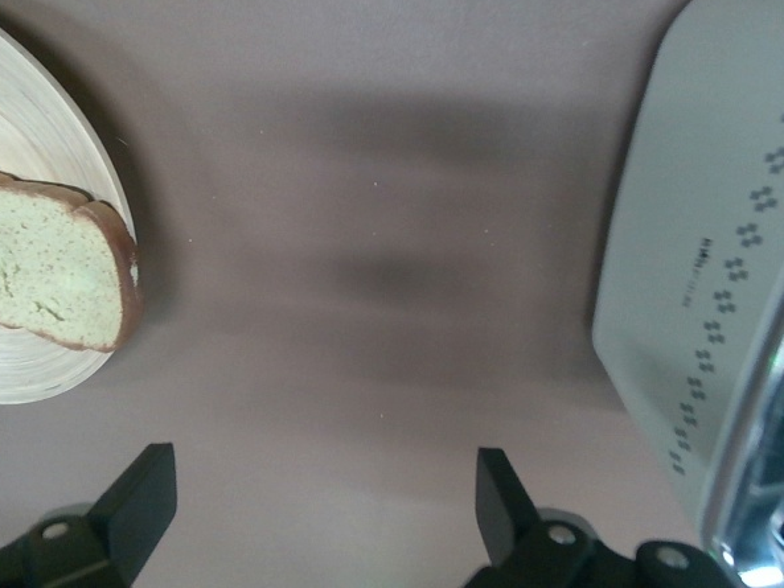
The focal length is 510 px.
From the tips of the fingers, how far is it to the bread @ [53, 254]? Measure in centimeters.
26.8
